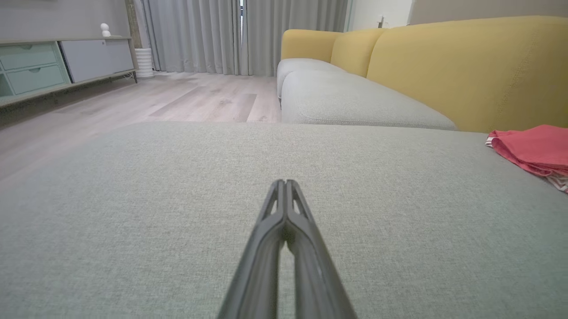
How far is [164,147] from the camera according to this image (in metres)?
0.34

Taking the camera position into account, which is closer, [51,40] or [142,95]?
[51,40]

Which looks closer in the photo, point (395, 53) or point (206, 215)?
point (206, 215)

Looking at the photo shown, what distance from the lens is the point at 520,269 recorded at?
183 millimetres

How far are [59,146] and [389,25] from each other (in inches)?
98.82

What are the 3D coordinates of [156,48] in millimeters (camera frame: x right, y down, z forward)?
(-1924, -1831, 3200)

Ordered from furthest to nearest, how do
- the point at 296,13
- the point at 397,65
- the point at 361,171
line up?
1. the point at 296,13
2. the point at 397,65
3. the point at 361,171

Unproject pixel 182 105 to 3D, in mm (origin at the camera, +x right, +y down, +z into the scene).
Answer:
(-861, -538, 1817)

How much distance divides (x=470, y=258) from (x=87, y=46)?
8.703 ft

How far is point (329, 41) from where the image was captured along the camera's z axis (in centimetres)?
243.8

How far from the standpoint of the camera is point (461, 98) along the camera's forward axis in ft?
2.41

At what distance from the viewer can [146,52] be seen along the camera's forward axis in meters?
2.63

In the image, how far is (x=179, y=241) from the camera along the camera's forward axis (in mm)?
190

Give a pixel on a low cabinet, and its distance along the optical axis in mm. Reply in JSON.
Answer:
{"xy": [53, 66], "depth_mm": 1485}

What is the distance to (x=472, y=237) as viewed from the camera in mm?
209

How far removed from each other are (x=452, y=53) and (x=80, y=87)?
307.5 cm

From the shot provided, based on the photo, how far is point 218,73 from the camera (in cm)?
340.3

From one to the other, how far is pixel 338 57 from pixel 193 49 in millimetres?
2298
